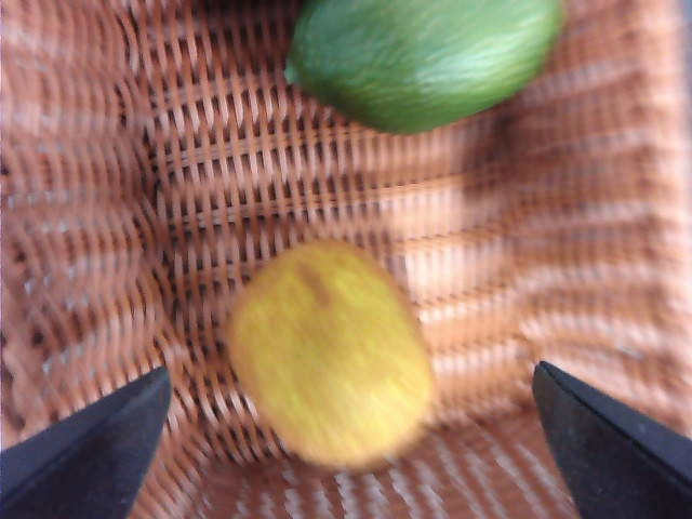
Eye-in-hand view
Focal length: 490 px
Question: Need the vertical delta between the gripper's pointing axis and the green fruit at column 402, row 65 in end-effector coordinates.
[A] up by 2.9 inches
[B] down by 2.9 inches
Answer: A

Question: Need the vertical delta between the gripper's pointing axis and the basket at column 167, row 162 in end-effector coordinates.
[A] up by 1.7 inches
[B] down by 1.7 inches
Answer: A

Question: Please estimate how far the green fruit at column 402, row 65 lies ahead of the gripper tips along its pointing axis.
[A] 1.6 inches
[B] 3.2 inches
[C] 0.8 inches
[D] 6.5 inches
Answer: A

